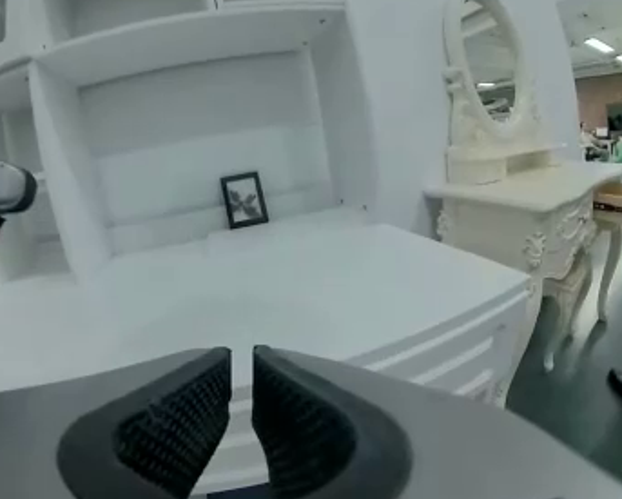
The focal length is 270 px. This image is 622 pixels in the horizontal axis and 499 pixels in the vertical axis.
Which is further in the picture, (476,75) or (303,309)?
(476,75)

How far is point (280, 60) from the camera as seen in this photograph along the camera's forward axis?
2.408ft

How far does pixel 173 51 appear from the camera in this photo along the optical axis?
1.750 ft

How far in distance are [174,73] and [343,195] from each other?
0.625m

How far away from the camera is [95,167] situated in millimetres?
618

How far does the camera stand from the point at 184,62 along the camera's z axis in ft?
2.030

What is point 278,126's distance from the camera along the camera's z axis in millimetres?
789

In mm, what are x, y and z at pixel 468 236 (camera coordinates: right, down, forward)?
(548, -32, 944)

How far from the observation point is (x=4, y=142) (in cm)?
46.1

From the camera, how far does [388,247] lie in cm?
55.0

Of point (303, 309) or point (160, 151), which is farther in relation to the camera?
point (160, 151)

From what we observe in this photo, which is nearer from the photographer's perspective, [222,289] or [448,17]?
[222,289]

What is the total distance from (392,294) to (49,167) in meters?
0.684

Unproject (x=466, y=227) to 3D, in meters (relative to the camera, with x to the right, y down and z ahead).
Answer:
(0.542, -0.063, 0.942)

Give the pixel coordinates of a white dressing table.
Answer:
(526, 200)

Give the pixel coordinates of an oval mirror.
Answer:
(488, 55)

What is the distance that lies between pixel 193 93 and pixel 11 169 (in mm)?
744

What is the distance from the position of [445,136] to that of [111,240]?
1.259 meters

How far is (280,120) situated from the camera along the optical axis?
78.6 centimetres
